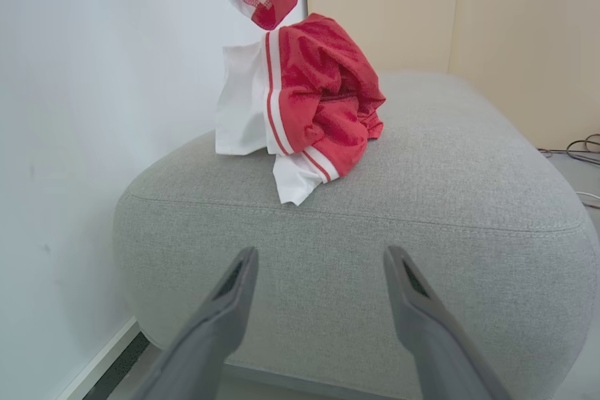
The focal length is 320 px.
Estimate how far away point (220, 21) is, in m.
0.691
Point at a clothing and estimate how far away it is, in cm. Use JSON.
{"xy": [317, 98], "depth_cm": 32.6}
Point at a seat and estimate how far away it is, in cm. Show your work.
Position in the image: (420, 193)
Opposite edges: (113, 234), (599, 245)
Apparent size = √((599 - 113)² + (245 - 234)²) = 486 px
Physical size ≈ 51.0 cm
Depth = focal length × physical size / apparent size = 320 × 51.0 / 486 = 33.6 cm
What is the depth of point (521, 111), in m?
1.225
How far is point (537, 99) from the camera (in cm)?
119.0
